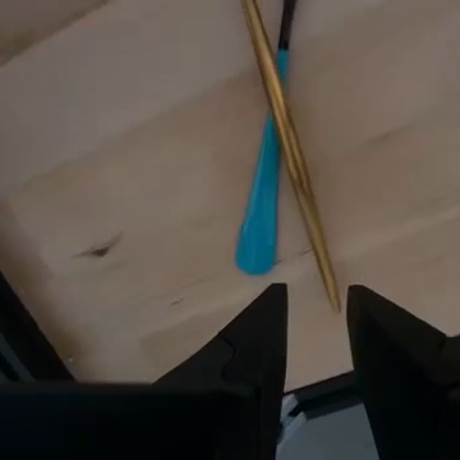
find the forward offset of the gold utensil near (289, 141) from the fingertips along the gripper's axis Roughly 86mm.
